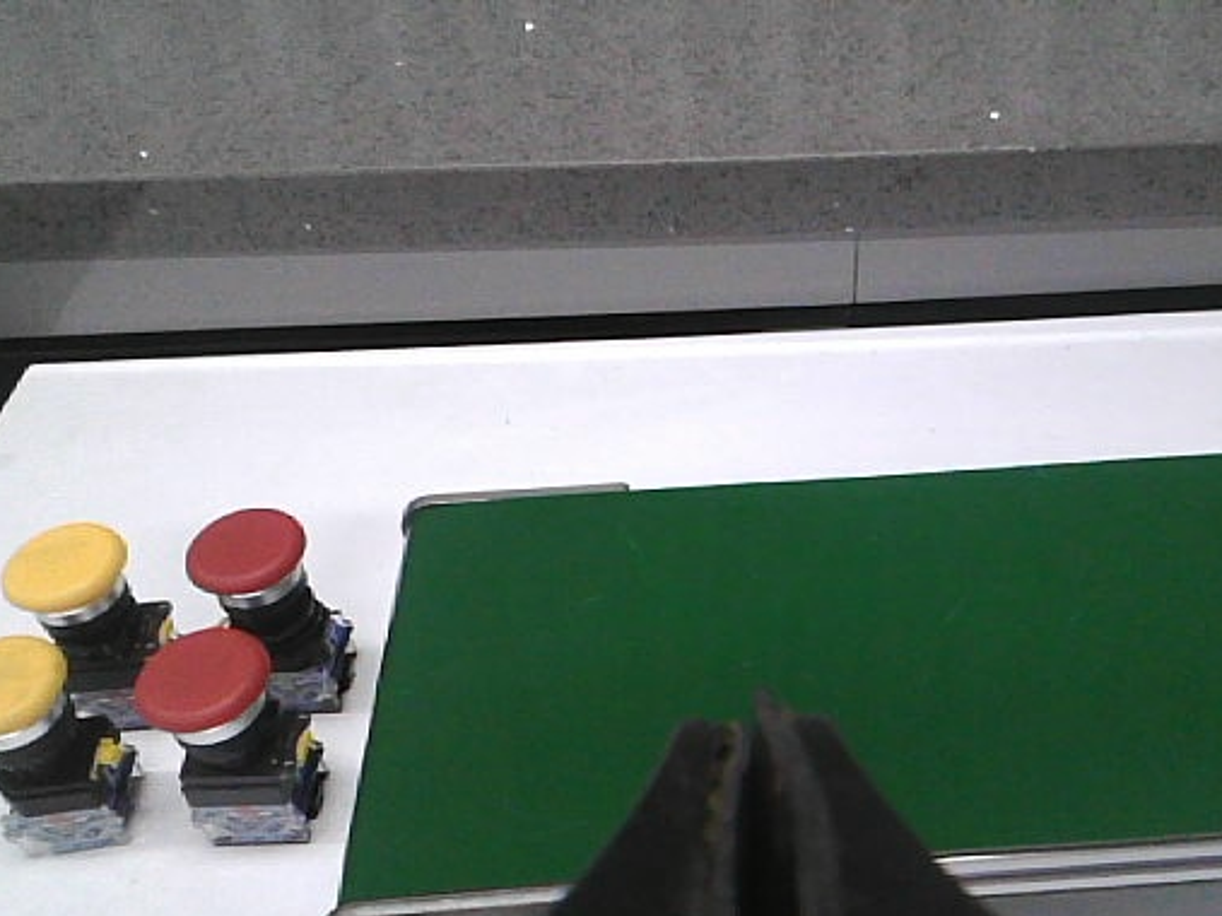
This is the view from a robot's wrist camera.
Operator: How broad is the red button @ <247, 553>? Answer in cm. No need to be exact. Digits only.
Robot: 4
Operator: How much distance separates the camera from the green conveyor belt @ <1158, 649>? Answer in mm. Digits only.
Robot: 364
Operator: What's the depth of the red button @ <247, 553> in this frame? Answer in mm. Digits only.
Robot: 391
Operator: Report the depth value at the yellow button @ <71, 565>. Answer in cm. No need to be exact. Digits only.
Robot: 39
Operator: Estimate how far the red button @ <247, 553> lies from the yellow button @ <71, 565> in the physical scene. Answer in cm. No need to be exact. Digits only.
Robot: 6
